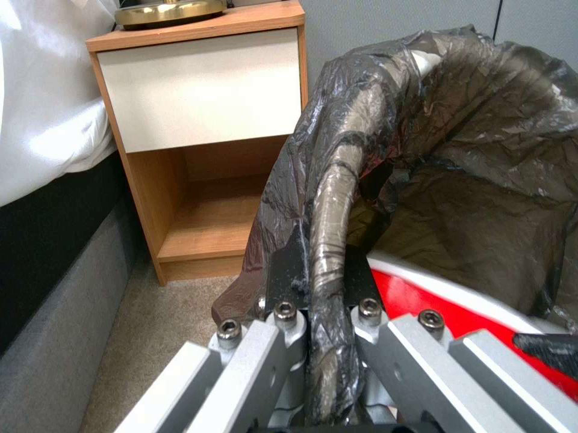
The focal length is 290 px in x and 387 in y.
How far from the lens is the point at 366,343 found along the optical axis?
93 millimetres

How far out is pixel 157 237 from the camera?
0.717 metres

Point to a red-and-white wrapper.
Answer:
[416, 300]

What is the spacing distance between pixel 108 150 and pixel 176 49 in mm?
222

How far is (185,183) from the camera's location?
0.905m

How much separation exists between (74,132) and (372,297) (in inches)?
22.59

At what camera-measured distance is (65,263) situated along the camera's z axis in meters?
0.501

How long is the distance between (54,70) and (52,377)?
1.220 ft

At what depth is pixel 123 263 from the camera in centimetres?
72.1

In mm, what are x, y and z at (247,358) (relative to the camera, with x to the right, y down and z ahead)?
(-11, 29, 81)

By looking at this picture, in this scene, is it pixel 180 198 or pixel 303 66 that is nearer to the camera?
pixel 303 66

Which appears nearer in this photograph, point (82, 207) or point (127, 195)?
point (82, 207)

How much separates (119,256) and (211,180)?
33.0cm

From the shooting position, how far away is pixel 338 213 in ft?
0.358

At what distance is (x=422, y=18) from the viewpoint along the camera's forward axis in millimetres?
795

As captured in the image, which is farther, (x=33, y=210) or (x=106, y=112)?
(x=106, y=112)

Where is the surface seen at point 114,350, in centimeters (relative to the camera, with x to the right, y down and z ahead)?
(-36.8, 20.8, 61.9)

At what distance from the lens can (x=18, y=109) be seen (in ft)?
1.355
